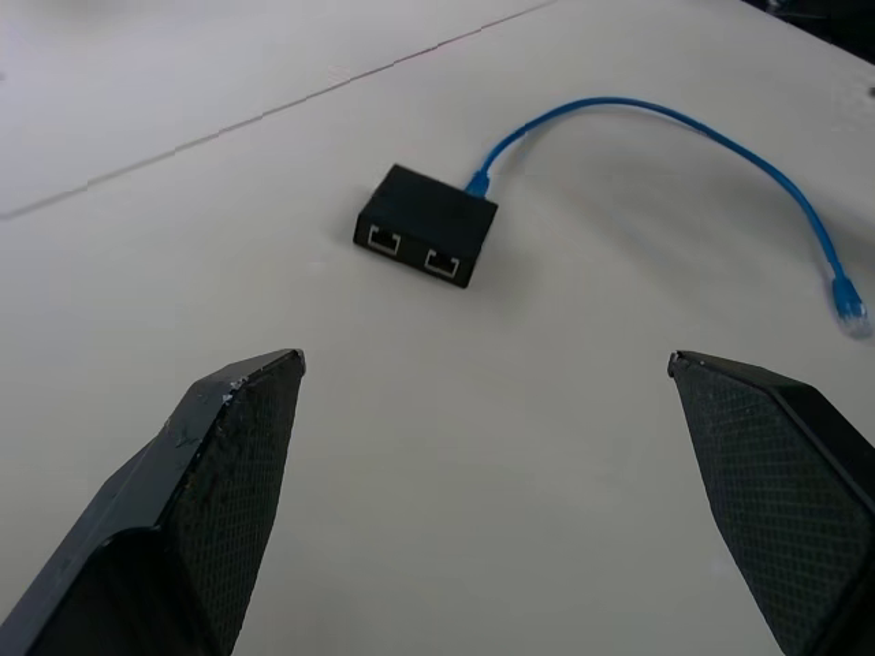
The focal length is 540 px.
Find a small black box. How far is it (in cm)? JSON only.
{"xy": [420, 222], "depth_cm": 23.0}
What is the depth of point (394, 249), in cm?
22.9
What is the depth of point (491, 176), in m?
0.282
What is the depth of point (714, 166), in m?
0.335
